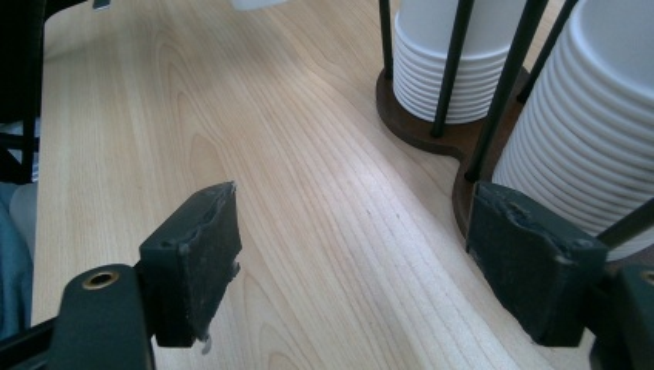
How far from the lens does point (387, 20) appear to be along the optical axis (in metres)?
0.210

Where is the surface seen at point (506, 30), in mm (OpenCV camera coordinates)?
(90, -78, 165)

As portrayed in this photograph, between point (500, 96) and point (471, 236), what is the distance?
77 mm

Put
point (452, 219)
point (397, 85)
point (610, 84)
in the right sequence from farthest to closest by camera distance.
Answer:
point (397, 85) → point (452, 219) → point (610, 84)

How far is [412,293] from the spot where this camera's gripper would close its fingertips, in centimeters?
8.6

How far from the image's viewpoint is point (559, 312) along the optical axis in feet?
0.221

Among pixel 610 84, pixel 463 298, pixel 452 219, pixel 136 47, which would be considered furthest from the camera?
pixel 136 47

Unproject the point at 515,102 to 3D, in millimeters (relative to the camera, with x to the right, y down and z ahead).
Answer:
(126, -55, 219)

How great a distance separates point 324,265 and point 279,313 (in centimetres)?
3.5

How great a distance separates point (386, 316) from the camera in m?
0.170

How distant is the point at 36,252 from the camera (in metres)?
0.225

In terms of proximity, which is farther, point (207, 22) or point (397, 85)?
point (207, 22)

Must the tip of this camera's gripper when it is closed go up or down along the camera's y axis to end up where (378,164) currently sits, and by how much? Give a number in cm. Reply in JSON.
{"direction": "up", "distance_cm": 2.2}

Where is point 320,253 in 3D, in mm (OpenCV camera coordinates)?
(-3, 39, 194)

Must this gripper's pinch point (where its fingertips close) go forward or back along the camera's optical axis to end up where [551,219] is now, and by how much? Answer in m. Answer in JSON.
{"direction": "back", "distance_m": 0.038}

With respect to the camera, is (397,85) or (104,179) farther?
(104,179)

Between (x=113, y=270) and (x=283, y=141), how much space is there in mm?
186

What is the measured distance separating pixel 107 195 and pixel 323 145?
162 millimetres

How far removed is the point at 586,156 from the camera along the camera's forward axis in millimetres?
115

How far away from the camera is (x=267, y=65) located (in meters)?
0.297

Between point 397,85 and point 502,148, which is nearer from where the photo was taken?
point 502,148

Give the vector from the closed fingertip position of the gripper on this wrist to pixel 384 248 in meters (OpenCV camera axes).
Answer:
(0.025, 0.028, 0.077)

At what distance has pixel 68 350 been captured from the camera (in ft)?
0.160

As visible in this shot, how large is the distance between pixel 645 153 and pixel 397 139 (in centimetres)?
13.9

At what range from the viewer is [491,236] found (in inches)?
3.42

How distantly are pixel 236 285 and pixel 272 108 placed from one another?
0.140 meters

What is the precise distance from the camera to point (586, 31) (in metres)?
0.103
